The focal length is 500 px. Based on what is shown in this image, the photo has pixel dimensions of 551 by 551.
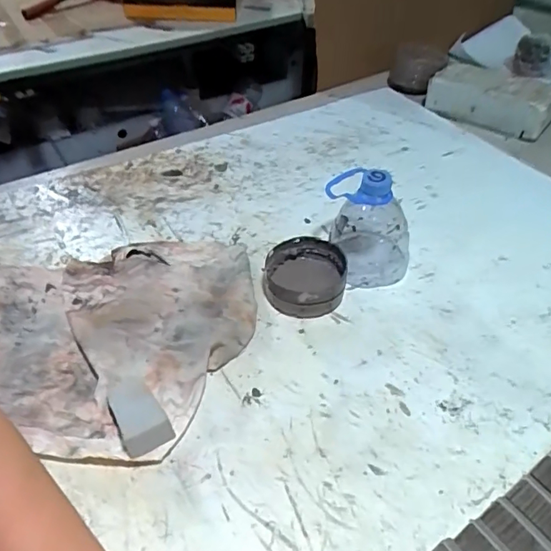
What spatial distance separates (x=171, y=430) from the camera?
0.427 metres

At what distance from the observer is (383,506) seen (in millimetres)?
408

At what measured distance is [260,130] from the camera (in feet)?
2.865

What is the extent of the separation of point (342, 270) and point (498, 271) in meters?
0.207

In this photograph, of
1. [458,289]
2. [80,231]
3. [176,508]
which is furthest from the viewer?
[80,231]

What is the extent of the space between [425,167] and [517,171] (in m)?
0.151

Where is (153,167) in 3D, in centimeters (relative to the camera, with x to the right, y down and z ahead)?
(-19.6, -17.4, 80.5)

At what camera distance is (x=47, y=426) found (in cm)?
45.0

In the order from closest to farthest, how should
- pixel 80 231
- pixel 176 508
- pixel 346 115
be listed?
pixel 176 508
pixel 80 231
pixel 346 115

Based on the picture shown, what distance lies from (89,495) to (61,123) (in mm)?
1553

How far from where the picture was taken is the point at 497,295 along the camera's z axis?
591 mm

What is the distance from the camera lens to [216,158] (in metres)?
0.815

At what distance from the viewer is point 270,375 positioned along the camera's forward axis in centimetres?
50.0

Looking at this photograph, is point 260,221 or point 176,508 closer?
point 176,508

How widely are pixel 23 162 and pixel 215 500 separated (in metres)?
1.584

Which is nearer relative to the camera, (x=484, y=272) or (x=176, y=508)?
(x=176, y=508)

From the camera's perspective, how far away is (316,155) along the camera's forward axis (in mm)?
817

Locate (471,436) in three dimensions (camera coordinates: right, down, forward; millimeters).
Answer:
(178, 147, 455)

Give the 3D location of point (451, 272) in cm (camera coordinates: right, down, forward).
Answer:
(21.9, -0.3, 62.0)

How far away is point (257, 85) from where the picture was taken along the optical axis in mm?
2004

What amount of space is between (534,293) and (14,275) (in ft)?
1.955

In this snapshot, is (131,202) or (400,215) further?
(131,202)

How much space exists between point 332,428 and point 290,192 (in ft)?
1.271
